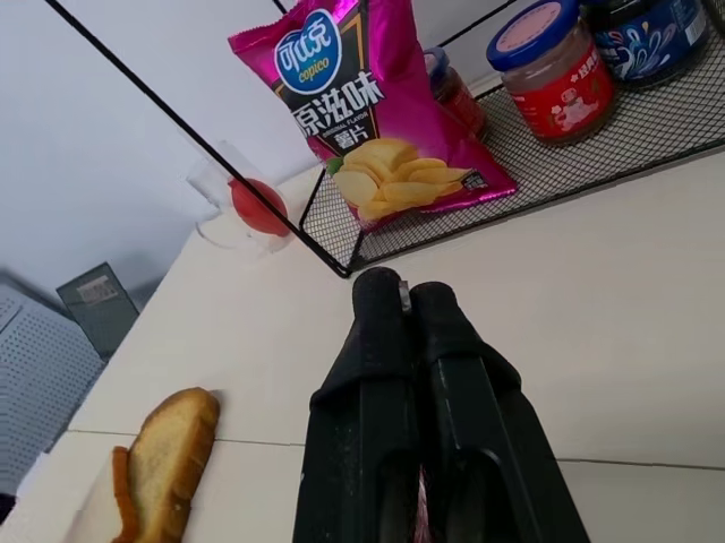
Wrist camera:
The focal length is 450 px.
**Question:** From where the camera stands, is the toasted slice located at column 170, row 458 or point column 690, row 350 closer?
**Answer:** point column 690, row 350

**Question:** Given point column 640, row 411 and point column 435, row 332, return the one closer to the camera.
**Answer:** point column 435, row 332

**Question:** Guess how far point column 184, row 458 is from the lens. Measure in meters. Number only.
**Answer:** 0.352

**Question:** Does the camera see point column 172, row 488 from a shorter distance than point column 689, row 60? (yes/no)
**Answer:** No.

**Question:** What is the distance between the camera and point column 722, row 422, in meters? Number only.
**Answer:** 0.165

